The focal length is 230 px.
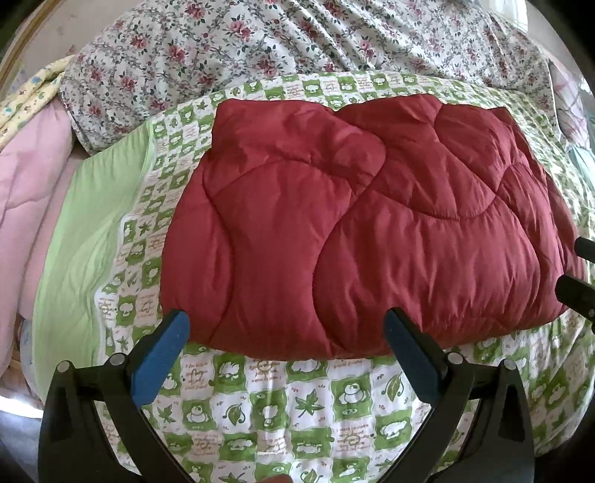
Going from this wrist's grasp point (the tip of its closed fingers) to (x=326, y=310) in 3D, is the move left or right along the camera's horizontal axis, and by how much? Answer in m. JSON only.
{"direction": "right", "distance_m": 0.026}

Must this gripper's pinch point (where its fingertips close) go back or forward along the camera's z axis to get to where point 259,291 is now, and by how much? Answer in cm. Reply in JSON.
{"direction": "forward", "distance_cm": 2.6}

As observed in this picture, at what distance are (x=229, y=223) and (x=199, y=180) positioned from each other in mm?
81

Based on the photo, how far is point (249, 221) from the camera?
7.05 inches

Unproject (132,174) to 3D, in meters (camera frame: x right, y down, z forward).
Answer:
(-0.373, -0.167, 0.446)

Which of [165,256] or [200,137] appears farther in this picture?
[200,137]

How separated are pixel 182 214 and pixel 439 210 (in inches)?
8.90

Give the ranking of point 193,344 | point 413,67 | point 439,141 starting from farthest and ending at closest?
point 413,67
point 193,344
point 439,141

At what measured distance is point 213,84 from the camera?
408 mm

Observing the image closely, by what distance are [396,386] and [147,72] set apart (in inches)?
27.65

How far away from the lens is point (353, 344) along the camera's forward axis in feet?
0.464

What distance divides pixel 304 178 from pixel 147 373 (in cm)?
17.6

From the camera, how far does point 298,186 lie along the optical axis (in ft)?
0.609

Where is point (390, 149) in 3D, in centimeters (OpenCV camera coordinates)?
(9.7, -8.8, 18.7)

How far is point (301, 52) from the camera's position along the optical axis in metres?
0.372

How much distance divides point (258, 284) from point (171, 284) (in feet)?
0.275

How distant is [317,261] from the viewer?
15.5 cm

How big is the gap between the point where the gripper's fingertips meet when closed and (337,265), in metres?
0.044

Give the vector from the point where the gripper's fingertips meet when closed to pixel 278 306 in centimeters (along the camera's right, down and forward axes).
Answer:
(-0.5, 0.8, 2.1)

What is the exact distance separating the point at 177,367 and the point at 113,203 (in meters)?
0.405

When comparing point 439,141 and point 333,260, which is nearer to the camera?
point 333,260

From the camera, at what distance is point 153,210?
35.1 centimetres

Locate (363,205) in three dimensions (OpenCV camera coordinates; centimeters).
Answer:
(5.7, -2.8, 16.4)

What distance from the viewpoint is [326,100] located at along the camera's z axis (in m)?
0.409

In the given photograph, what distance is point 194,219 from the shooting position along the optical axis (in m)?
0.202

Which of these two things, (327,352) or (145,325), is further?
(145,325)

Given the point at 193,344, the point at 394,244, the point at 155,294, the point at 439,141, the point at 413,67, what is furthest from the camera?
the point at 413,67
